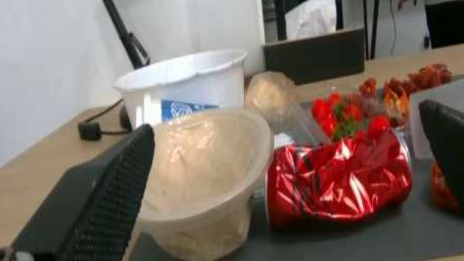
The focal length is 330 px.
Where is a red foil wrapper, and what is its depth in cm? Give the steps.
Position in the image: (344, 181)
Opposite edges: (265, 194), (409, 167)
Size in the image = √((409 - 265)² + (194 - 167)²) = 147 px
Real size ≈ 12.8 cm
Depth = focal length × real size / size in the image = 330 × 12.8 / 147 = 28.7 cm
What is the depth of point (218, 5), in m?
0.798
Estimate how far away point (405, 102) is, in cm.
50.4
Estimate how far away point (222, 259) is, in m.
0.290
